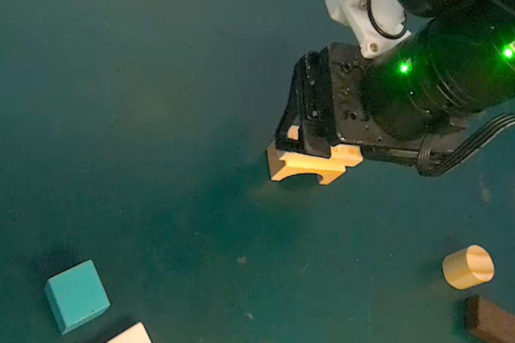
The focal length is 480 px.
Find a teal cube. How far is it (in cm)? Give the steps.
Position in the image: (79, 302)
Edges: (52, 307), (102, 286)
Size in pixels = √((102 − 52)² + (307 − 286)²) = 54 px
True size ≈ 3.2 cm
Distance from the camera = focal length × true size / size in pixels = 480 × 3.2 / 54 = 28.4 cm
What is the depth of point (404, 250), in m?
0.440
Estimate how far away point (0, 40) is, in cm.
38.2
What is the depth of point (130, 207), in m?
0.363
